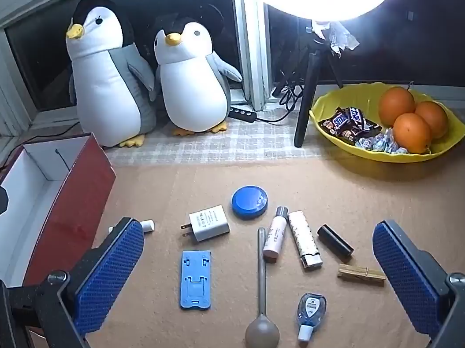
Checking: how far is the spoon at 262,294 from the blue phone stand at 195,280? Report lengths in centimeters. about 8.4 centimeters
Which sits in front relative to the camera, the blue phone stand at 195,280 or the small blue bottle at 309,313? the small blue bottle
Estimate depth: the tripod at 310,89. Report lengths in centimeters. about 44.7 centimeters
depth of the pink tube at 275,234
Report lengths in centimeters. about 32.8 centimeters
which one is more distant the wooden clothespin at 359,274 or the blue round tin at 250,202 the blue round tin
